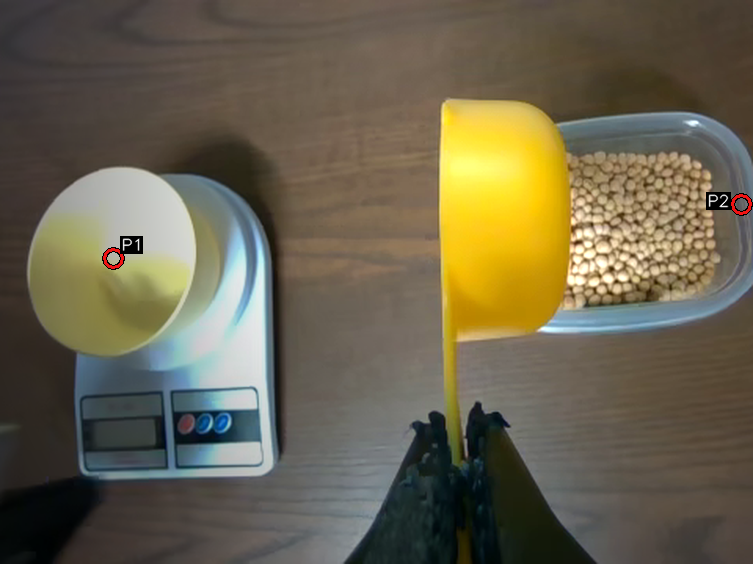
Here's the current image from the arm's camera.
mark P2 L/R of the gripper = right
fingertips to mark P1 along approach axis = 26 cm
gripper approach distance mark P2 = 19 cm
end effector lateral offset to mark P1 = 24 cm left
